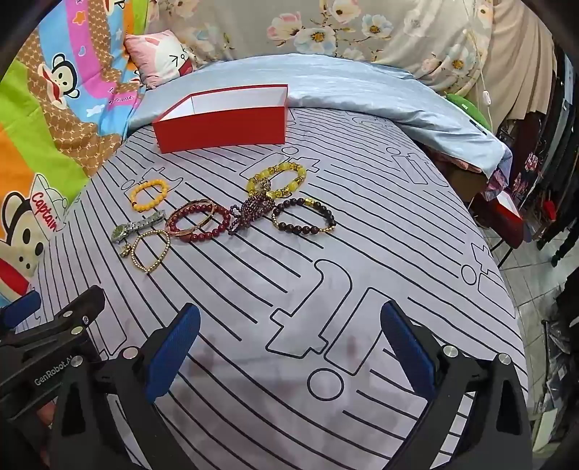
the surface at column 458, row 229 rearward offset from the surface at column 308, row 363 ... 8.0 centimetres
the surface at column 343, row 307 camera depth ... 17.4 centimetres
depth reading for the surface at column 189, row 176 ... 28.5 centimetres
